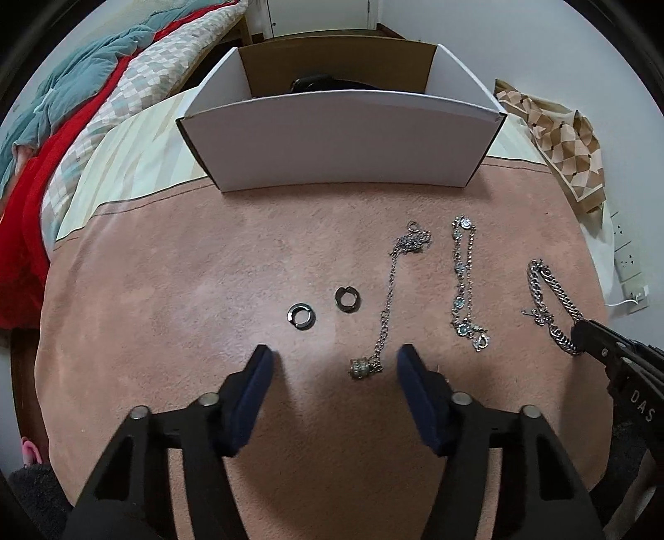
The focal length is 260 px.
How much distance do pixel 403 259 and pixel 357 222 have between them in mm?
36

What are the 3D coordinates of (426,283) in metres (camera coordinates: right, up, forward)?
(0.052, -0.001, 0.138)

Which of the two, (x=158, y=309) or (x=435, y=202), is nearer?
(x=158, y=309)

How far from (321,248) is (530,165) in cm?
22.2

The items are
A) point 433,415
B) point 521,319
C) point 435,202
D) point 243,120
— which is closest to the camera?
point 433,415

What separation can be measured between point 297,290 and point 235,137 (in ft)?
0.308

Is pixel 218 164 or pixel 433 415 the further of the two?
pixel 218 164

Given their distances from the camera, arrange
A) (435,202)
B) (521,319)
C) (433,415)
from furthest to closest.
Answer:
(435,202)
(521,319)
(433,415)

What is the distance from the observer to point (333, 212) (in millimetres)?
154

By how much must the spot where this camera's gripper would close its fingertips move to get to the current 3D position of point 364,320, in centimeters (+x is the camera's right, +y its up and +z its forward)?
(1.6, 1.5, 0.2)

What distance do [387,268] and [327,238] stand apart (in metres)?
0.039

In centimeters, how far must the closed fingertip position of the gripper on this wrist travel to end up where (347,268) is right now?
4.4

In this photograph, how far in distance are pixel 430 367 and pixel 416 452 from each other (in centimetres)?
4.8

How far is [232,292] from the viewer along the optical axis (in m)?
0.138

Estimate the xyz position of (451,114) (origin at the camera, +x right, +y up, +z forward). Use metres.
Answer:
(0.062, 0.088, 0.102)

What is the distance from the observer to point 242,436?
7.0cm

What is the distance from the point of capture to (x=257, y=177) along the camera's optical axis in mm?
152

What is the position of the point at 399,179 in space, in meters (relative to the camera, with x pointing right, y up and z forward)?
(0.044, 0.068, 0.157)

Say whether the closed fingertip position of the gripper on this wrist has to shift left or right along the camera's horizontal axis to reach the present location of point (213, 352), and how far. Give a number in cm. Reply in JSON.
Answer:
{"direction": "left", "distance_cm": 6.7}

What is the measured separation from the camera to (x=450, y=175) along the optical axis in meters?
0.149

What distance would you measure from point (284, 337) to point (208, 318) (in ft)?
0.155

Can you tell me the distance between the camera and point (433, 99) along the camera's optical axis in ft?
0.310

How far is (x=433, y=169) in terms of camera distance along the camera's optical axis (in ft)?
0.479

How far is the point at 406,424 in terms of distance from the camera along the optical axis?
0.370 ft

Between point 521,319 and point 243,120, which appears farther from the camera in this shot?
point 521,319

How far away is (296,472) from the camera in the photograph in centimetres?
10.5

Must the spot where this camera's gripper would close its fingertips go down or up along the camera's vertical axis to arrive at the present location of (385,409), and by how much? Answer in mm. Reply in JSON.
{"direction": "down", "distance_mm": 30}
